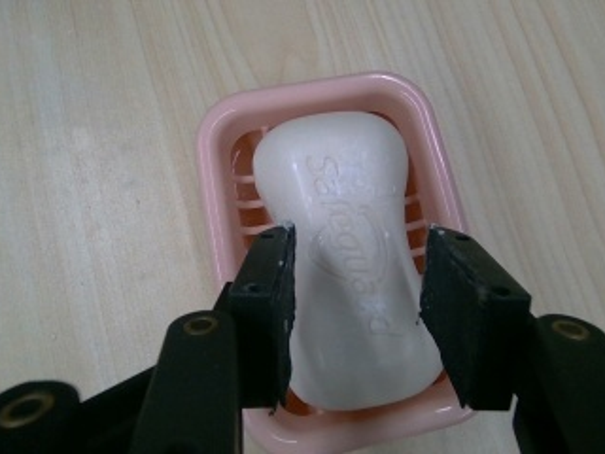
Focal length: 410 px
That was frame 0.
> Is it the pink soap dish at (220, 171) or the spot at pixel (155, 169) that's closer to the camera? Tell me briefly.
the pink soap dish at (220, 171)
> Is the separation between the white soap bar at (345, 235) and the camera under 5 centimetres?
nope
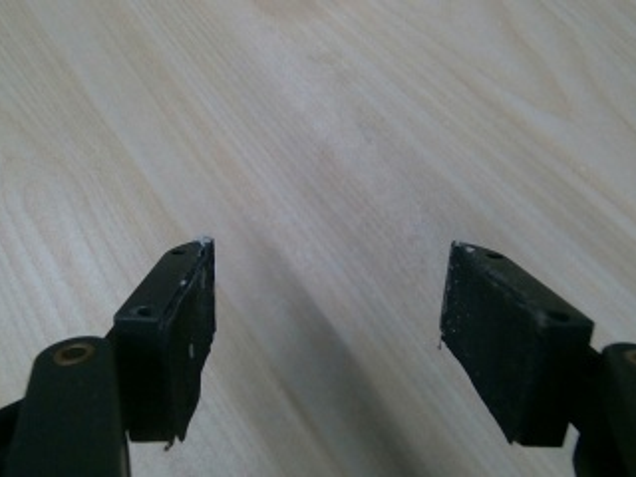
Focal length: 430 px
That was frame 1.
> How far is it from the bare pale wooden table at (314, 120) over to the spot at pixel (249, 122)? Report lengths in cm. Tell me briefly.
About 2 centimetres.
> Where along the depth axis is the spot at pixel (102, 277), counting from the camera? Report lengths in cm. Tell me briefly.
Approximately 14 centimetres.
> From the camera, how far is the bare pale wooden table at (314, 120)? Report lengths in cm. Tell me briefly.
Depth: 15 centimetres.
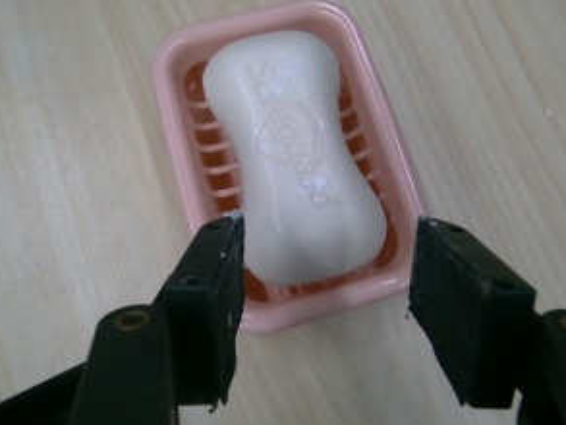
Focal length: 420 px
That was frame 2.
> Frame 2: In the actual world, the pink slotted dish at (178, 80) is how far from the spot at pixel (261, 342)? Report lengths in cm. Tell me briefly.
~11 centimetres
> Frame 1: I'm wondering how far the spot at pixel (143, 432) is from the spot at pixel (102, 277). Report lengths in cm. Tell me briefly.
About 8 centimetres apart.
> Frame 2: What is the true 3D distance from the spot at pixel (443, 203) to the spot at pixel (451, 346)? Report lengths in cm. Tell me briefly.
roughly 12 centimetres
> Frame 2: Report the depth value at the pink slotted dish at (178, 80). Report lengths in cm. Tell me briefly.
It's about 16 centimetres away.
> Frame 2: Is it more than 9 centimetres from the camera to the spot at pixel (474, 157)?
yep
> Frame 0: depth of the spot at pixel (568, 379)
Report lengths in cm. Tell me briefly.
The spot at pixel (568, 379) sits about 5 centimetres away.
